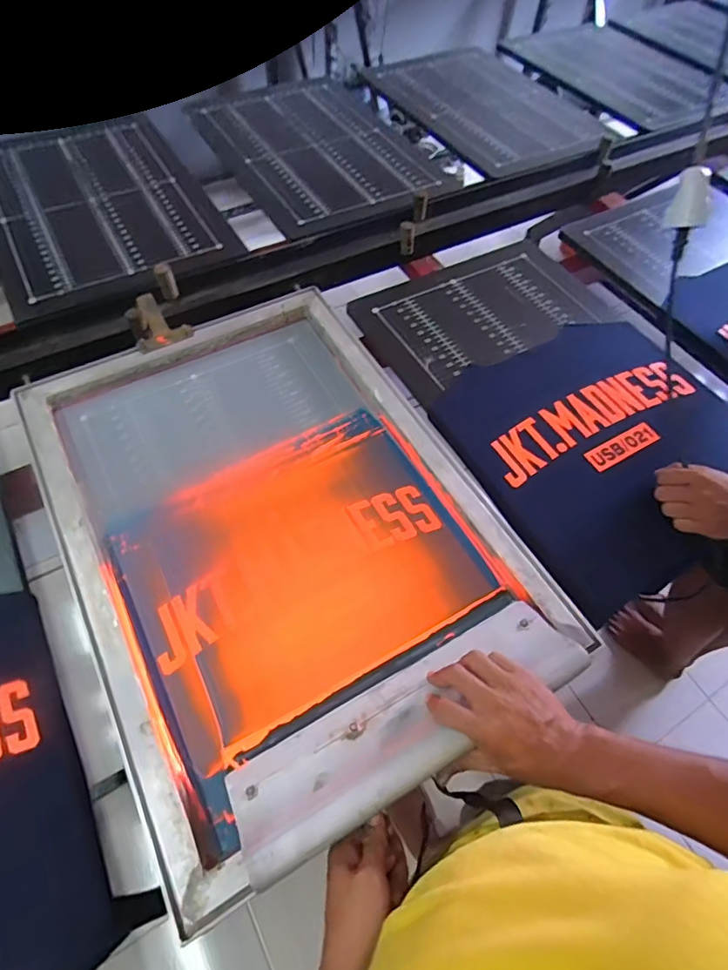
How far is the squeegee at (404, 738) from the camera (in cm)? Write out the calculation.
Edges: (243, 862), (574, 639)
Real span ≈ 38.1 cm
Apparent span = √((574 - 243)² + (862 - 639)²) = 399 px
Focal length ≈ 510 px
Distance from the camera = focal length · real span / apparent span = 510 · 38.1 / 399 = 48.7 cm
